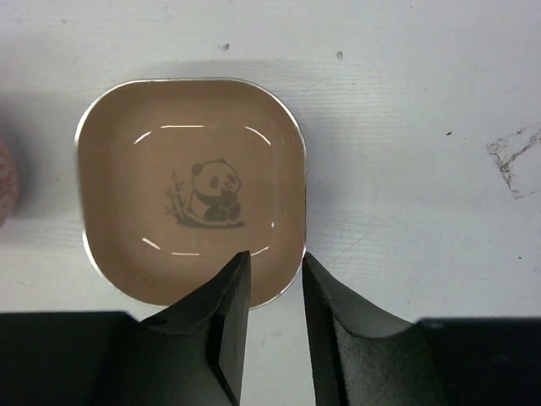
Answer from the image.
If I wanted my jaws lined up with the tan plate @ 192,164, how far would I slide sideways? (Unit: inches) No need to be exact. 2 in to the left
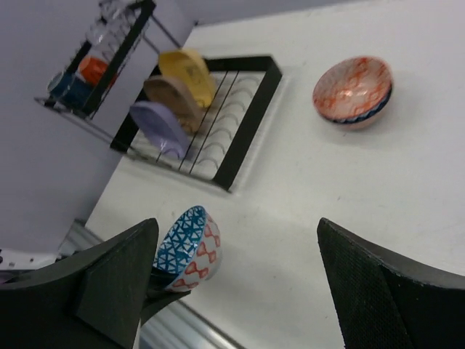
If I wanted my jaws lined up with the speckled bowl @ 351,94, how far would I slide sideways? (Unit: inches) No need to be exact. 8 in to the right
